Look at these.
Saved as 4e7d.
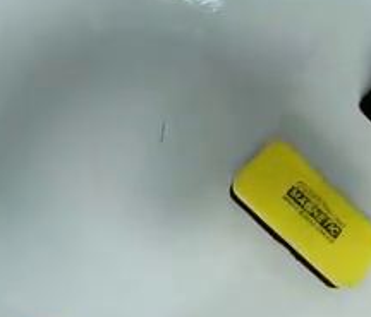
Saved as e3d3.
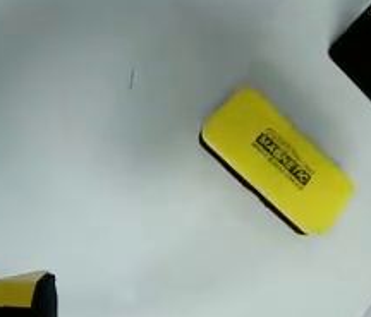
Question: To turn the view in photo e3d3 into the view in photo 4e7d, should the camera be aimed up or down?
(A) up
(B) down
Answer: A

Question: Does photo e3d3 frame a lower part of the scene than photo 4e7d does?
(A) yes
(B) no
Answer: A

